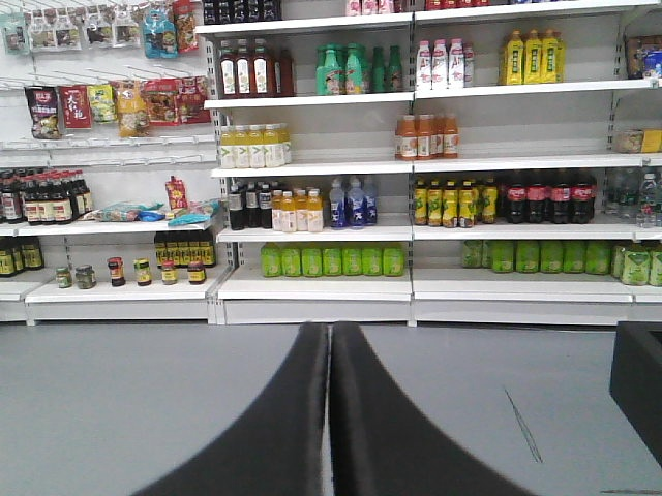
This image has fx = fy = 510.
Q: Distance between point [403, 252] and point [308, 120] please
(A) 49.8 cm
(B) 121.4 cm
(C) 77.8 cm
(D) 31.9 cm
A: C
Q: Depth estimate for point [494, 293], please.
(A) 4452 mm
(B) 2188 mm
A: B
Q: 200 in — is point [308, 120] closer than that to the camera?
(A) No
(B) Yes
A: B
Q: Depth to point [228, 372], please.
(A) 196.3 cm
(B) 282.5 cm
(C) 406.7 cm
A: A
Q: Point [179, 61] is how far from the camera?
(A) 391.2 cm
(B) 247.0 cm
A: B
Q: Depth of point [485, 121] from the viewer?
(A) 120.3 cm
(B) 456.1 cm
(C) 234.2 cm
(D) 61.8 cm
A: C
